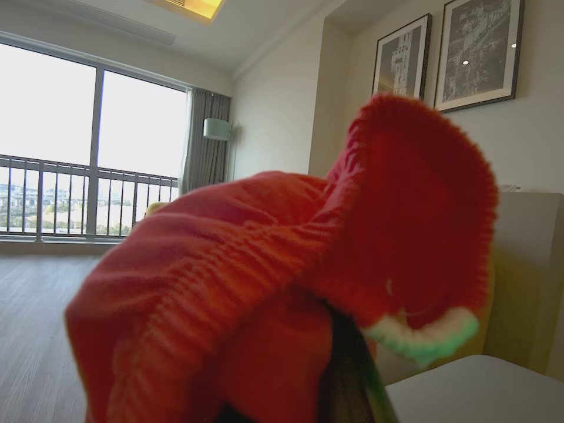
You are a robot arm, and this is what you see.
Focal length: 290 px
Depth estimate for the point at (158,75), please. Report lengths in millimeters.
2984 millimeters
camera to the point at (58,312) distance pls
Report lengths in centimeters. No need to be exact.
163 centimeters
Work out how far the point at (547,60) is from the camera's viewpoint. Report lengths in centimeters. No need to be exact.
107 centimeters
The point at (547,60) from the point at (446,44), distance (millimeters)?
526 millimeters
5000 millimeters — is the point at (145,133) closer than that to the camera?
yes
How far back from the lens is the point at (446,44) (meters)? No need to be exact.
1.46 meters
